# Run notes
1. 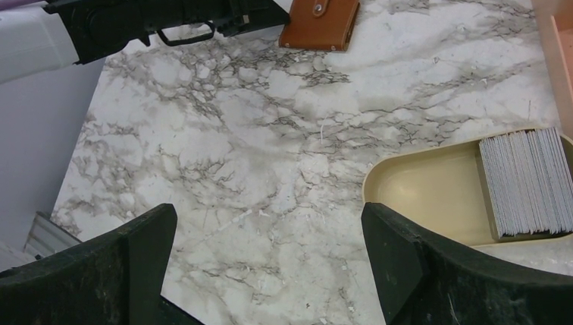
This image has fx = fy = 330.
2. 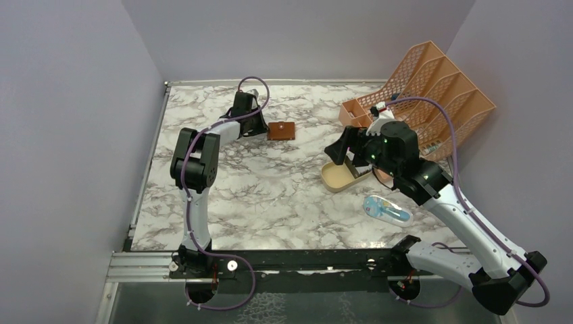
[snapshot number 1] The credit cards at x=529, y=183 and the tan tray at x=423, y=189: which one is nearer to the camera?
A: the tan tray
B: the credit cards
B
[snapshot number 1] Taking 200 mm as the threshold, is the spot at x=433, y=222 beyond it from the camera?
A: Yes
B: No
A
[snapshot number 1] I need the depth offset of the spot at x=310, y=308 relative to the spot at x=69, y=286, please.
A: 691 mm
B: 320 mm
B
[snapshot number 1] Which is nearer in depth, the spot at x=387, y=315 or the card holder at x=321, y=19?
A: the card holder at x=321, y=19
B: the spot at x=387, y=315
B
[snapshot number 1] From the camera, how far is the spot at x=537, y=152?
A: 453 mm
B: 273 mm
B
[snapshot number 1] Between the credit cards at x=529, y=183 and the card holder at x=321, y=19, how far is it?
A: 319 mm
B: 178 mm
A
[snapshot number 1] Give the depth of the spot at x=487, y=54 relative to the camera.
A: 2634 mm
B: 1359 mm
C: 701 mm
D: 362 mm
D
